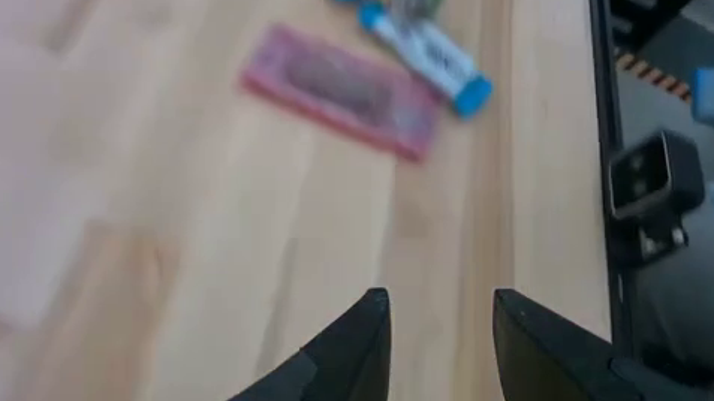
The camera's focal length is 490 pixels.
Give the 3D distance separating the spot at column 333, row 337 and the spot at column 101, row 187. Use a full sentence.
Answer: The distance of the spot at column 333, row 337 from the spot at column 101, row 187 is about 19.0cm.
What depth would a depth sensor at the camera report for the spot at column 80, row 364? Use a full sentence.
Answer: The spot at column 80, row 364 is at a depth of 19.8cm.
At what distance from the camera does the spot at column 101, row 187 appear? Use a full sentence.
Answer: Looking through the camera, the spot at column 101, row 187 is about 23.1cm away.
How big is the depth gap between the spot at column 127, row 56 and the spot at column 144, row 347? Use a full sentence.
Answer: Measured from the camera, the spot at column 127, row 56 sits behind the spot at column 144, row 347 by 5.8cm.
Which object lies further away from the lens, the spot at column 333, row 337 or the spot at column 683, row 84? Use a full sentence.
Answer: For the spot at column 333, row 337 versus the spot at column 683, row 84, the deeper object is the spot at column 683, row 84.
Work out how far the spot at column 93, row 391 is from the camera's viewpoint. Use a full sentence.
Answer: The spot at column 93, row 391 lies at roughly 19.5cm from the camera.
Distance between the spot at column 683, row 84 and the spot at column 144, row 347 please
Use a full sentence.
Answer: Between the spot at column 683, row 84 and the spot at column 144, row 347, the distance is 204.7cm.
